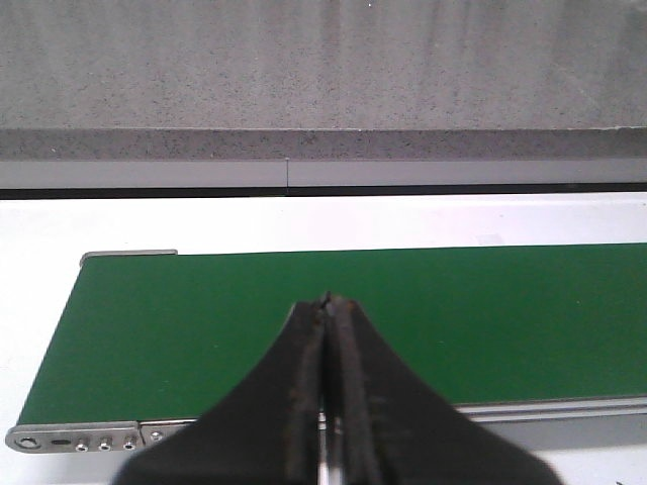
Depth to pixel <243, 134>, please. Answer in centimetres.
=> 53.6 cm
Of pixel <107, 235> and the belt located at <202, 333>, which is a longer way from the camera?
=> pixel <107, 235>
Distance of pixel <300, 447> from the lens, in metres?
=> 0.063 m
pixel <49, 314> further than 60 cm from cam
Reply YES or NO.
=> NO
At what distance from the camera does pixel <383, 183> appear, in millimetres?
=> 607 mm
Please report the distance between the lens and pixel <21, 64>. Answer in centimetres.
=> 63.0 cm
